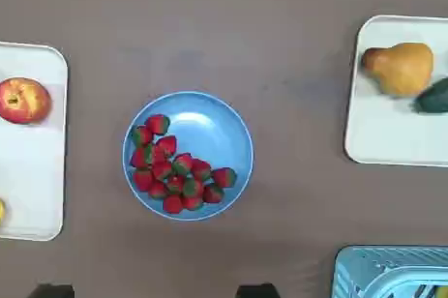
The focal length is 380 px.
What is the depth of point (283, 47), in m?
0.56
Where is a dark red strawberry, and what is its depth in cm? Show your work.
Pixel: (158, 123)
Edges: (147, 118), (167, 128)
Apparent size = √((167 − 147)² + (128 − 118)²) = 22 px
Actual size ≈ 3.5 cm
Depth = focal length × actual size ÷ apparent size = 380 × 3.5 ÷ 22 = 60.5 cm
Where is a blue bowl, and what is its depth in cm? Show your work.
Pixel: (210, 132)
Edges: (123, 156), (253, 156)
Apparent size = 253 − 123 = 130 px
Actual size ≈ 19.8 cm
Depth = focal length × actual size ÷ apparent size = 380 × 19.8 ÷ 130 = 57.9 cm
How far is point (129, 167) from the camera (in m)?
0.58
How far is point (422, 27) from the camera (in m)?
0.55
